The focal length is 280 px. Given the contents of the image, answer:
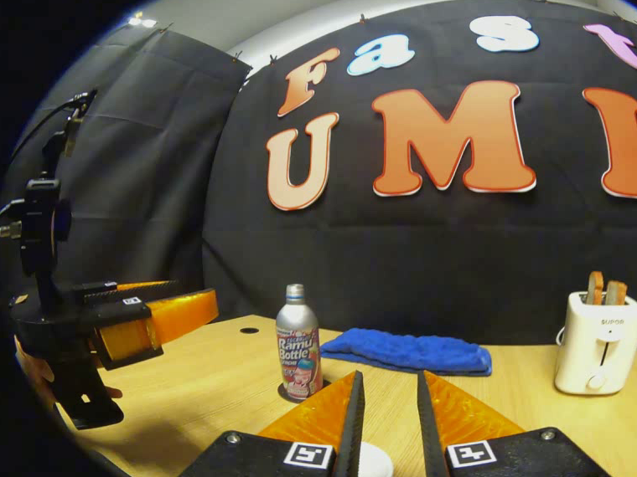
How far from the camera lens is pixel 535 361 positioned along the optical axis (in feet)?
1.13

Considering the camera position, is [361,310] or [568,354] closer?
[568,354]

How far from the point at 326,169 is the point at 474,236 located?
447 millimetres

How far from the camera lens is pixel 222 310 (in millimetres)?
1029

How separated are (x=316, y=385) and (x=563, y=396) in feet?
1.30

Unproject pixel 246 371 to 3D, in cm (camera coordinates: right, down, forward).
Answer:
(-15.8, 28.6, 45.9)

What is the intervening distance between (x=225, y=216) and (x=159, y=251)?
31.4 cm

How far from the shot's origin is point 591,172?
0.30 meters

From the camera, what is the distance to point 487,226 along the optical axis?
1.536ft

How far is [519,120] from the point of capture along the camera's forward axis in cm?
39.5

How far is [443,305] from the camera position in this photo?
53.7 cm

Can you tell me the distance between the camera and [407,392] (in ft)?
1.13

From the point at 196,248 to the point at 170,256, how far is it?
0.13 metres

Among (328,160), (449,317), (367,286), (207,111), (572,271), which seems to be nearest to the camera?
(572,271)

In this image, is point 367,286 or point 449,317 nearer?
point 449,317

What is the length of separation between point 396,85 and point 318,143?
0.30m

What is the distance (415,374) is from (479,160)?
51.0cm

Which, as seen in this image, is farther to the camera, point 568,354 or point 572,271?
point 572,271

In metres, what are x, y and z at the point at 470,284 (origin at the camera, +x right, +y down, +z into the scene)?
(0.322, 0.112, 0.498)

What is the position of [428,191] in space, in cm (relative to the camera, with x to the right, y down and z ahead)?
(23.9, -12.3, 55.0)

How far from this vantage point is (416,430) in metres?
0.24

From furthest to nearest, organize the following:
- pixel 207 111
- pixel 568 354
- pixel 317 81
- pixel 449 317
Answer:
pixel 207 111, pixel 317 81, pixel 449 317, pixel 568 354

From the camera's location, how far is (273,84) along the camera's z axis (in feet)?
3.27
